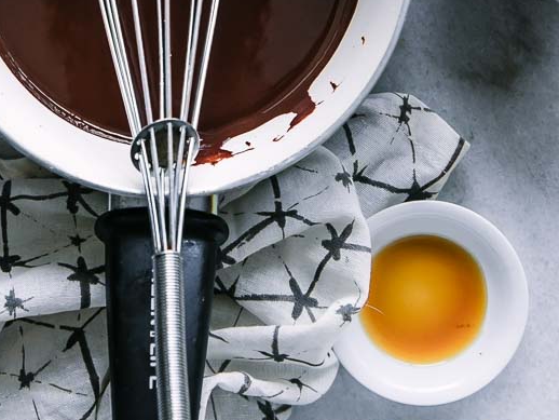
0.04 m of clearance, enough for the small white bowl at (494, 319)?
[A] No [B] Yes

A

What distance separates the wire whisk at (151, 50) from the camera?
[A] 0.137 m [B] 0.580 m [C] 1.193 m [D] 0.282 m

B

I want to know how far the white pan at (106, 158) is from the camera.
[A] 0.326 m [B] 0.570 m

B

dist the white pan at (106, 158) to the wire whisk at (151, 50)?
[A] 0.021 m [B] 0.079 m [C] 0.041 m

C

